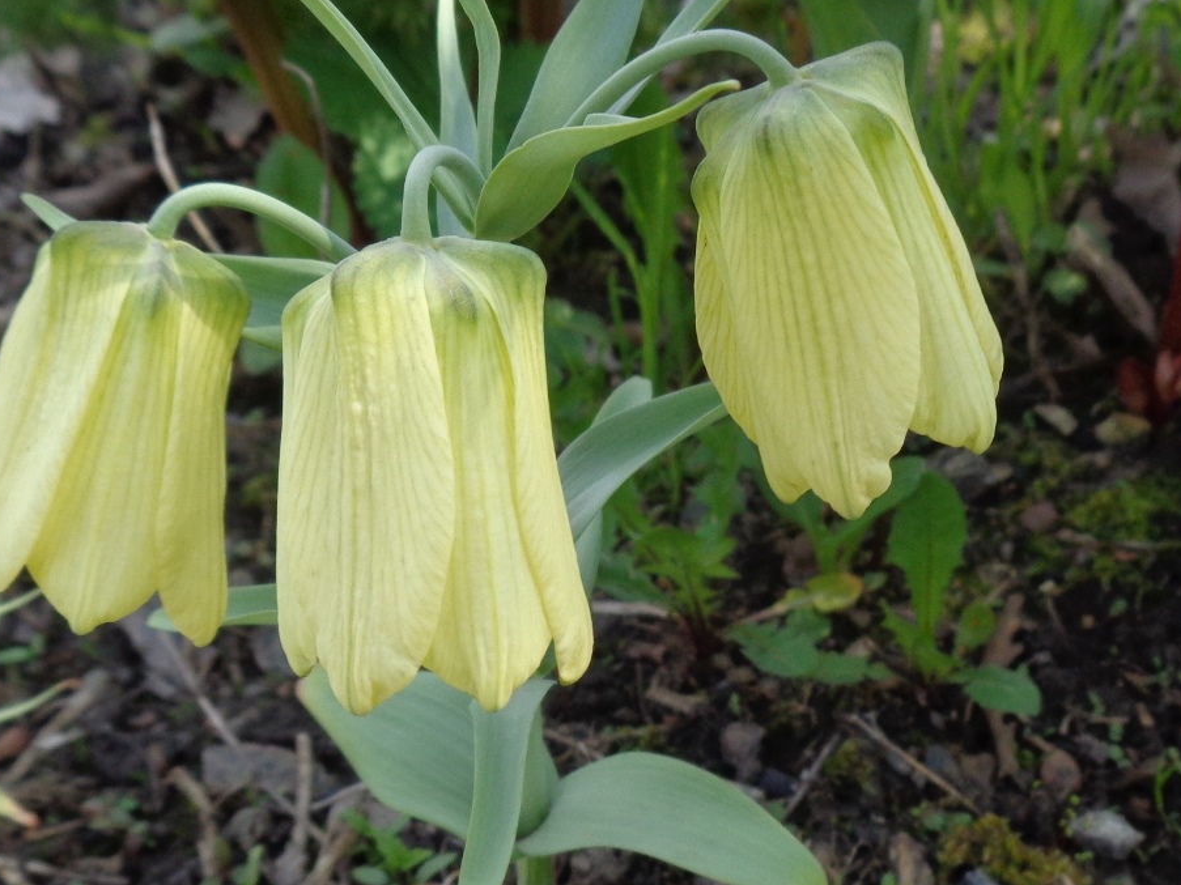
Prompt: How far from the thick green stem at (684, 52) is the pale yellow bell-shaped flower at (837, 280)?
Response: 2.6 cm

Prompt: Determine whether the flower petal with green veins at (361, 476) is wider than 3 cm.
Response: no

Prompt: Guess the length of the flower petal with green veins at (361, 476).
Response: 4.2 cm

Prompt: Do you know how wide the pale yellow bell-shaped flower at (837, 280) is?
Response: 2.7 cm

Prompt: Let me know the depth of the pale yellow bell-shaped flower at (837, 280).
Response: 19.7 cm

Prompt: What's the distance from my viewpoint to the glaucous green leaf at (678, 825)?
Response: 22.9 cm

